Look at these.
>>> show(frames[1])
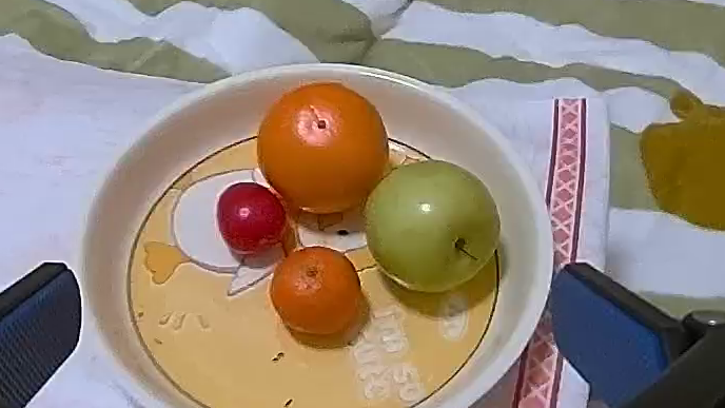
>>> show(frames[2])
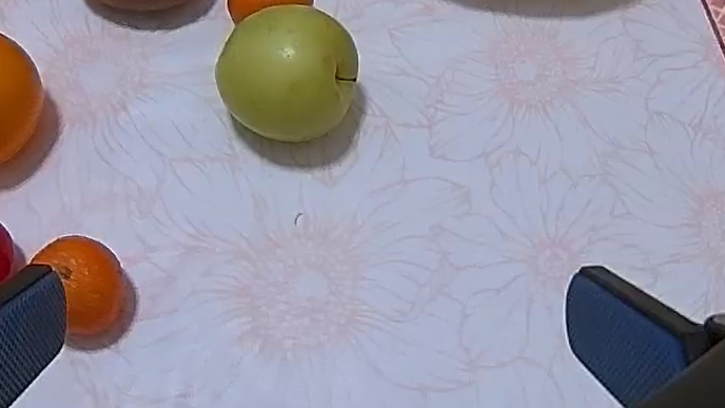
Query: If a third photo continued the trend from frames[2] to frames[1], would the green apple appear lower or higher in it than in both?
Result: lower
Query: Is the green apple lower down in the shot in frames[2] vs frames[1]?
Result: no
